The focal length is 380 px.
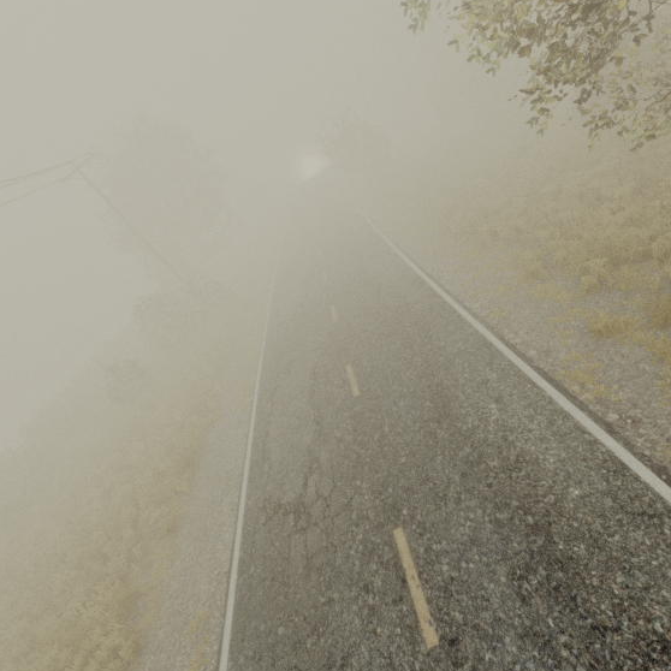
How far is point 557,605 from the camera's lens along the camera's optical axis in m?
4.57

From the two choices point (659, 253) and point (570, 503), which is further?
point (659, 253)

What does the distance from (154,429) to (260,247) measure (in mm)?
25900

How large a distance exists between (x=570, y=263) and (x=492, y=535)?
287 inches

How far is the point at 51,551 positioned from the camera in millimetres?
12906

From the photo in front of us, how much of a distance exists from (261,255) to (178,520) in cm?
2865

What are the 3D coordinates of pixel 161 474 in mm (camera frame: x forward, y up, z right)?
(13599, -4888, -6093)

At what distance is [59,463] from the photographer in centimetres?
1924

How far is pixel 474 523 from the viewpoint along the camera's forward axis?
19.3 feet

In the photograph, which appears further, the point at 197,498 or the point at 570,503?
the point at 197,498

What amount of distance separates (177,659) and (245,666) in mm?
1976

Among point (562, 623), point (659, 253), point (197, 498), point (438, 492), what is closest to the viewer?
point (562, 623)

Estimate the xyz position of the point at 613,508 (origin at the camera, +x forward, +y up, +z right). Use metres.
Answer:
(5.09, -2.34, 3.77)

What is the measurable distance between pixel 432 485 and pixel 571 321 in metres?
4.92

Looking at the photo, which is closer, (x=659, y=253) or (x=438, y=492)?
(x=438, y=492)

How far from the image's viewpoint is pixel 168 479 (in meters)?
11.9

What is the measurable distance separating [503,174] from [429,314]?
1033 centimetres

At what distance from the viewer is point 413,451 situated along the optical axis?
7.65 m

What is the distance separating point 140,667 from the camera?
7499 mm

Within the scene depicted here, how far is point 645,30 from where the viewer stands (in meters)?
14.0

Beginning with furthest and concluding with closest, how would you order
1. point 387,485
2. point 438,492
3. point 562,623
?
point 387,485, point 438,492, point 562,623

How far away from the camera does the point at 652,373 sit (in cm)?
651
